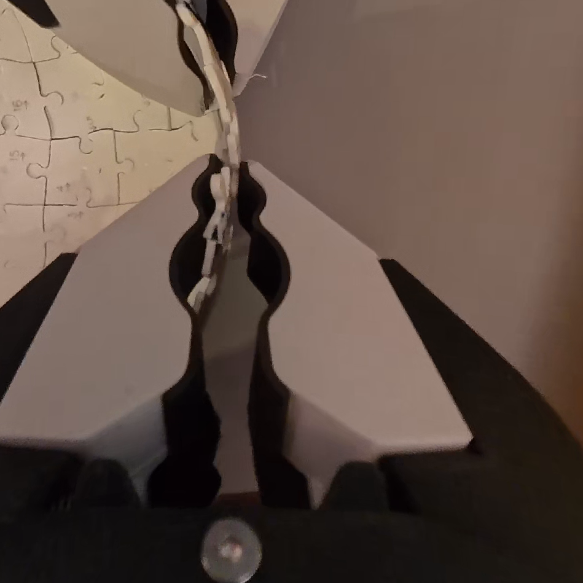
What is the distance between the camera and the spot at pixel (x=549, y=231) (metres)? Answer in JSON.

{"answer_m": 0.156}

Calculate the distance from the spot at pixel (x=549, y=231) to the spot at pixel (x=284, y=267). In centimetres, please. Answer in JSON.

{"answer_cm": 9.9}

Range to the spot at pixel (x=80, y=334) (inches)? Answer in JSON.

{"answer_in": 3.0}

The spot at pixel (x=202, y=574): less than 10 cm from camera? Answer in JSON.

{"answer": true}

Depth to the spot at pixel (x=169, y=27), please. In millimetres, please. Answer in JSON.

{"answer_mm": 101}

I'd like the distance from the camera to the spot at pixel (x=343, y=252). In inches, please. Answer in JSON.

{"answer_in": 3.9}

